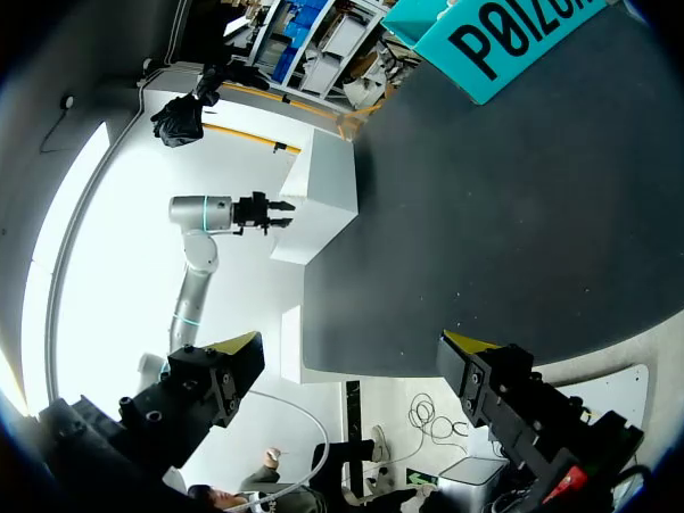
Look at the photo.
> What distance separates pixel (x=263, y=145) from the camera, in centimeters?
189.3 centimeters
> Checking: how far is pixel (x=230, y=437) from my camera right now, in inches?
47.1 inches
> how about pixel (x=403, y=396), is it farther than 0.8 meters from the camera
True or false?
true
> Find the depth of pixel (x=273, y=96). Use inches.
69.9 inches
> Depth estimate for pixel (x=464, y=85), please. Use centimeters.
25.8 centimeters
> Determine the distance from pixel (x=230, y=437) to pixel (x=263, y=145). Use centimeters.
236.7 centimeters
